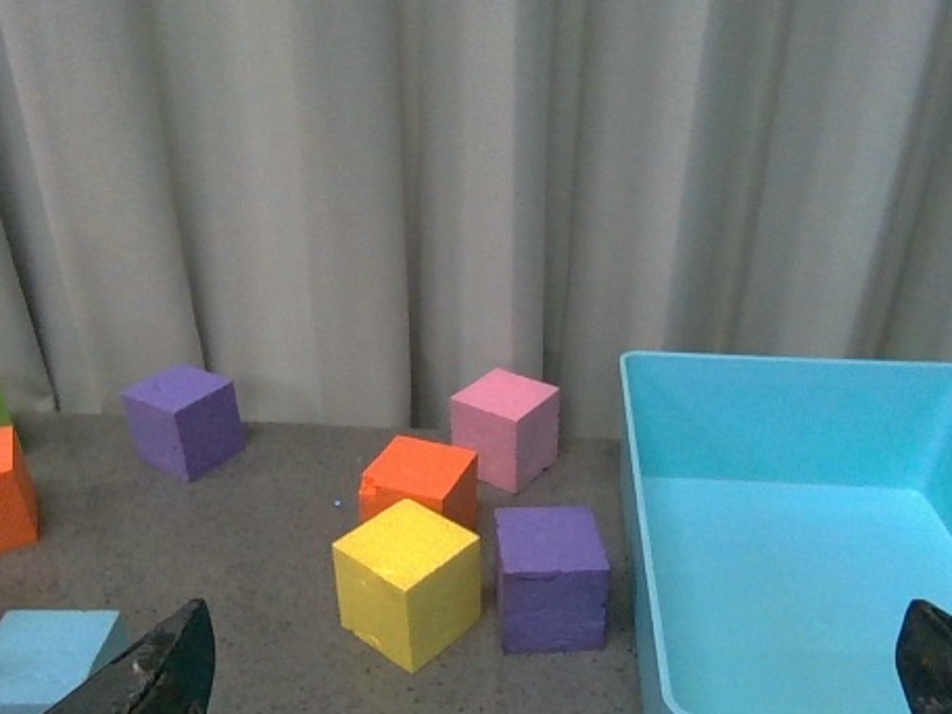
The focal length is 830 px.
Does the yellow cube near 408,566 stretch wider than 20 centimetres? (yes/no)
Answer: no
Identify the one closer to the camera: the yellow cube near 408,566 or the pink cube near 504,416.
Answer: the yellow cube
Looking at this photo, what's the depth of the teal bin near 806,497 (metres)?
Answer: 0.612 metres
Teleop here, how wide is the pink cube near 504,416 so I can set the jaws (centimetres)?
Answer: 8.1 centimetres
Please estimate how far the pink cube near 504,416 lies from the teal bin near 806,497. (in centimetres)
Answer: 23.2 centimetres
